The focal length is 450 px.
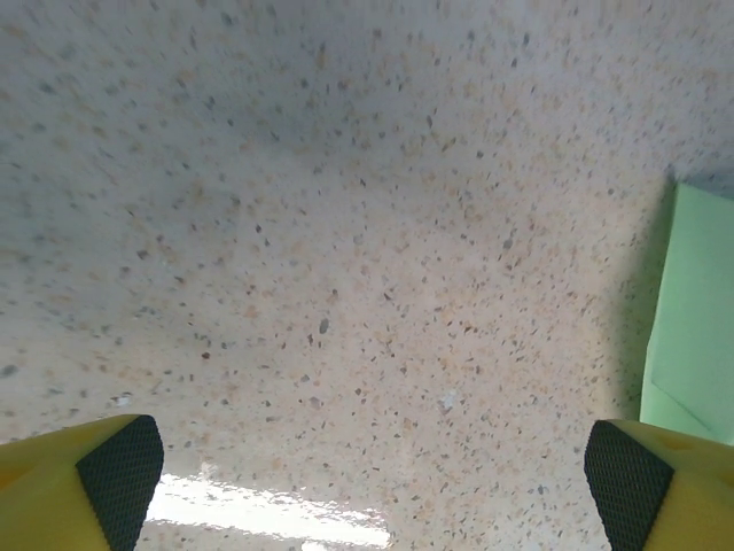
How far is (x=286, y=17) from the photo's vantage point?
0.147 metres

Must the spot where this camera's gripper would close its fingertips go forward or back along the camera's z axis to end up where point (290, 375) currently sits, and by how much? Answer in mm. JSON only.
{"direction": "forward", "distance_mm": 66}

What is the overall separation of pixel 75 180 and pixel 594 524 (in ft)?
0.891

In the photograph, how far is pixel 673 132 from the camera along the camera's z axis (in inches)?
8.58

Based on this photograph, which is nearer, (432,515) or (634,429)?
(634,429)

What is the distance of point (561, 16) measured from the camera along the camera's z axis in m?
0.187

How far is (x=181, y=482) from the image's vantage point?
0.489 feet

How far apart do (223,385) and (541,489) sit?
0.158 meters

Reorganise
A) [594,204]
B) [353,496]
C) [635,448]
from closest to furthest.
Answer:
[635,448] < [353,496] < [594,204]

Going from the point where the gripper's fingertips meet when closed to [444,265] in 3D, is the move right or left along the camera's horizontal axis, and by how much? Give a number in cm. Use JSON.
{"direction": "right", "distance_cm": 3.0}

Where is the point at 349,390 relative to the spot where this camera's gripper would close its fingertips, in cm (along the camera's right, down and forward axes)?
(-0.8, 0.9, 7.5)

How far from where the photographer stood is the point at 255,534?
0.526ft

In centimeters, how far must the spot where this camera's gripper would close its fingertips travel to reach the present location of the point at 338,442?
8.2

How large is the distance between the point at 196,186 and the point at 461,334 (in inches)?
4.54

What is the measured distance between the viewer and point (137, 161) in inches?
5.33

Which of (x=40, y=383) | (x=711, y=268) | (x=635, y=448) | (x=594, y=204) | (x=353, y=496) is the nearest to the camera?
(x=635, y=448)

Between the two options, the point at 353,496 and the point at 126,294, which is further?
the point at 353,496

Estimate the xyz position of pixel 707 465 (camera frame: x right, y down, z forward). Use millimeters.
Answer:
(53, 30, 69)

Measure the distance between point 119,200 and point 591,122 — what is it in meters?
0.192

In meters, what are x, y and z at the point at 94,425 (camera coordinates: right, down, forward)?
(-0.052, 0.029, 0.084)

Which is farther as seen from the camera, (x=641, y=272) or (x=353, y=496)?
(x=641, y=272)

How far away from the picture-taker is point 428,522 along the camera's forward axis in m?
0.188

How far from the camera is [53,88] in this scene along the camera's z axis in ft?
0.413

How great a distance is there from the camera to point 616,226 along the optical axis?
8.28 inches

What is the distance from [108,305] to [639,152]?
23.2cm

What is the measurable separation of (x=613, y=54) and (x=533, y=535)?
22.6 cm

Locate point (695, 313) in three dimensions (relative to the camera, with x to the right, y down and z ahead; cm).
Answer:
(17.7, 2.1, 23.8)
